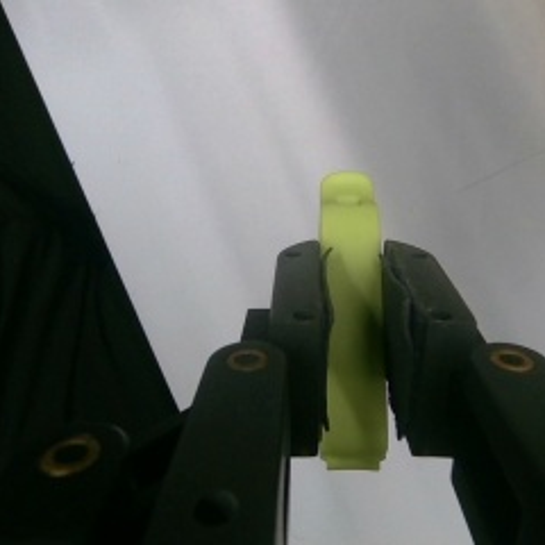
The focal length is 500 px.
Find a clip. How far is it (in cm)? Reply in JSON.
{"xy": [353, 341], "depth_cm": 9.8}
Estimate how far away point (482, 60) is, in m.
0.300
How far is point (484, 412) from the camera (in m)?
0.066
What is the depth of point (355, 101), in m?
0.305
